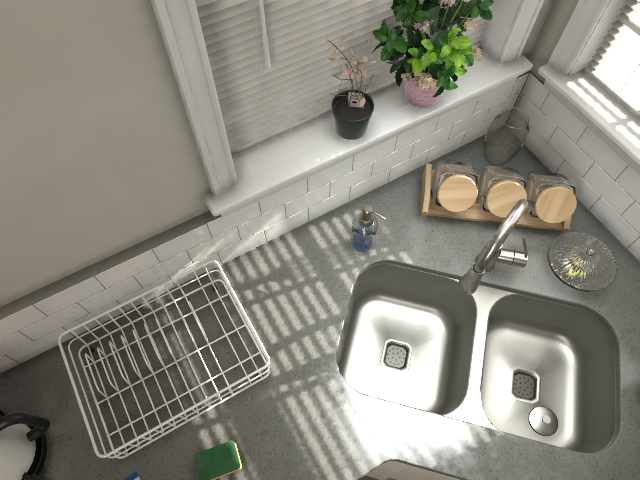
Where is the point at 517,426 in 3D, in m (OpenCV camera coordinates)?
(0.557, 0.526, 1.432)

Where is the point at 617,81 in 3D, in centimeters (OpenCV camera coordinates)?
(78.5, -41.8, 133.9)

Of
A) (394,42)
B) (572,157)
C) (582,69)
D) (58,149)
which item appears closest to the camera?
(58,149)

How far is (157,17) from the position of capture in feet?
2.547

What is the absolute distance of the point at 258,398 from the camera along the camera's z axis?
49.84 inches

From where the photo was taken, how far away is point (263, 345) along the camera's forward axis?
1331mm

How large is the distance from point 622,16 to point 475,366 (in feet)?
3.110

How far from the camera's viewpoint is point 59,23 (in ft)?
2.370

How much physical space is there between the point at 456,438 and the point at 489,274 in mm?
460

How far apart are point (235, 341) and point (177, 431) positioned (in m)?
0.255

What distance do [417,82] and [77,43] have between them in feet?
2.562

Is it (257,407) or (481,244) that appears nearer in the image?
(257,407)

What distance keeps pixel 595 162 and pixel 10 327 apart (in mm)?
1572

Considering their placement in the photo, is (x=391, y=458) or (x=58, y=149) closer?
(x=58, y=149)

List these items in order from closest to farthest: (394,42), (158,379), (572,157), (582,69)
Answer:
1. (394,42)
2. (158,379)
3. (582,69)
4. (572,157)

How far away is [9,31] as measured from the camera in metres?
0.696

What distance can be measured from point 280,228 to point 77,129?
675 mm

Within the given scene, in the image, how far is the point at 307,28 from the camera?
1075 mm

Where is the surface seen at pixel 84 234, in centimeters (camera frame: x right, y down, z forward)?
(-50.9, -1.2, 109.7)

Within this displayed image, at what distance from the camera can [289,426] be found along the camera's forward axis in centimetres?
123.4

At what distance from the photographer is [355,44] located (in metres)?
1.179

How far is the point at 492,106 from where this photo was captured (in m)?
1.547

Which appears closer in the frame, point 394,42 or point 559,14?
point 394,42
